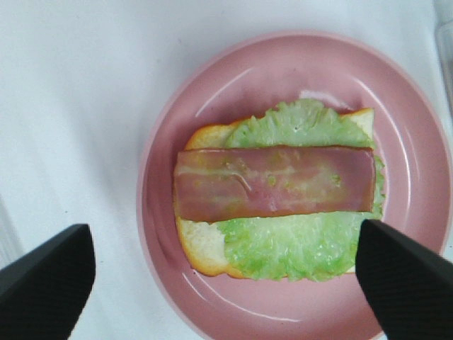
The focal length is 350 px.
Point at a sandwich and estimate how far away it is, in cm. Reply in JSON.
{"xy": [276, 190], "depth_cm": 21.4}
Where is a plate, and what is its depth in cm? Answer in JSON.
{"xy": [271, 69], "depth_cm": 22.6}
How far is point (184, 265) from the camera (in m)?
0.224
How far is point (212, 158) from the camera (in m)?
0.208
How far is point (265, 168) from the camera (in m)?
0.211
